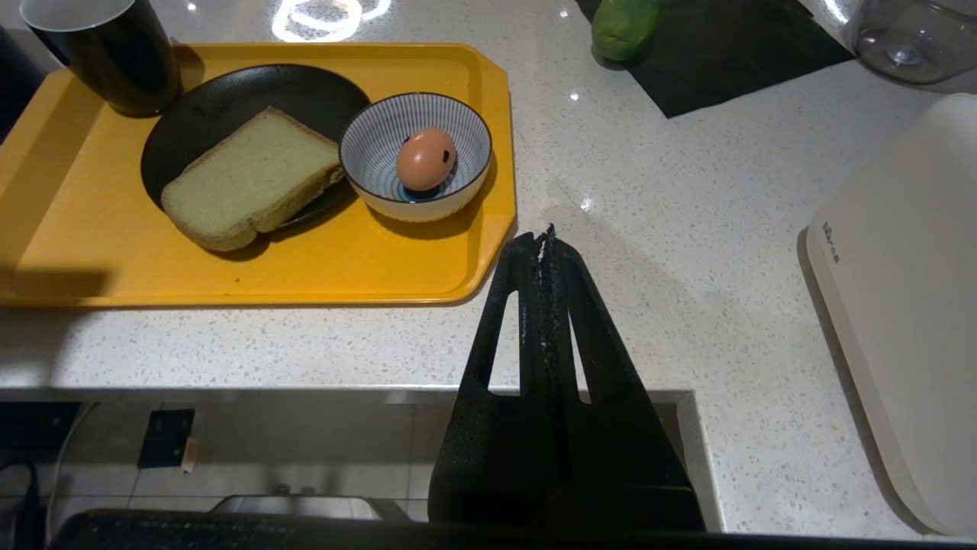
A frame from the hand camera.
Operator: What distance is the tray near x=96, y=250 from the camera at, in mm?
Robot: 392 mm
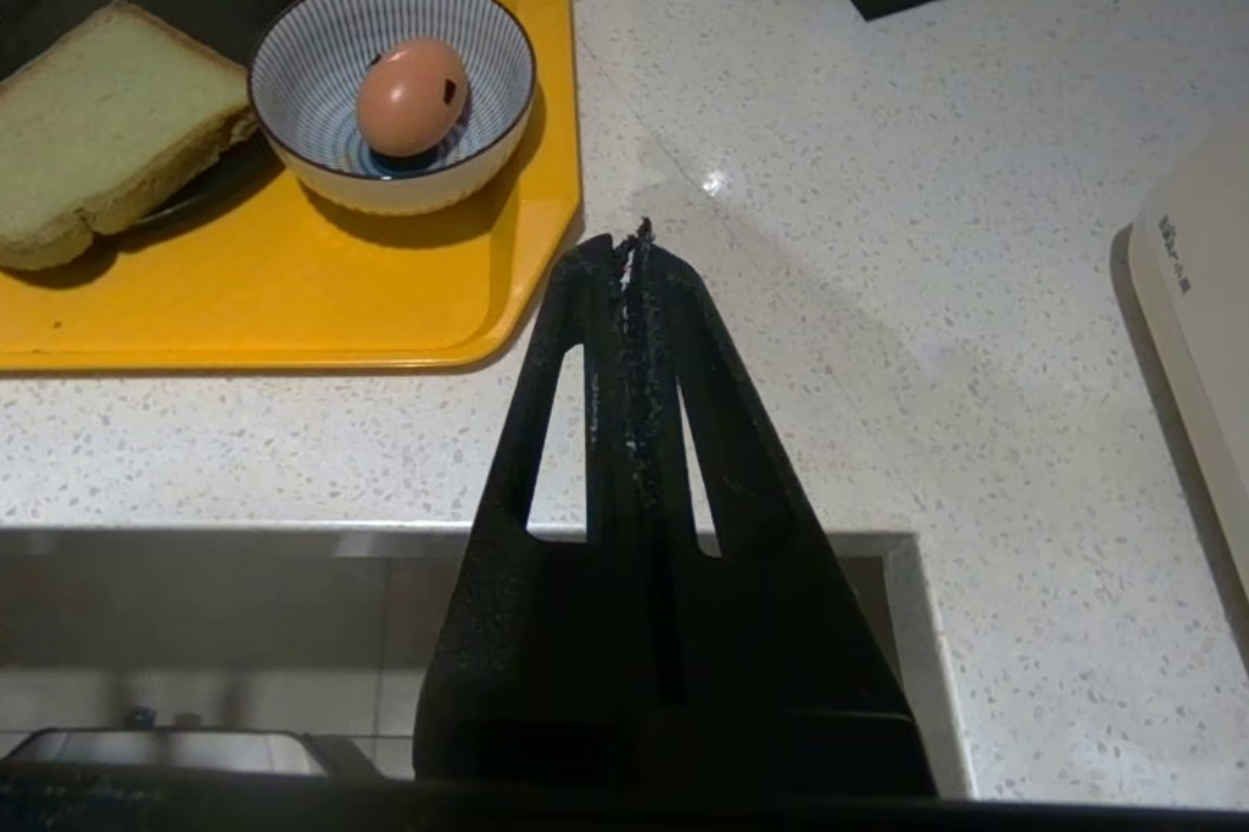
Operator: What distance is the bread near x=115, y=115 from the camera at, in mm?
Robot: 400 mm
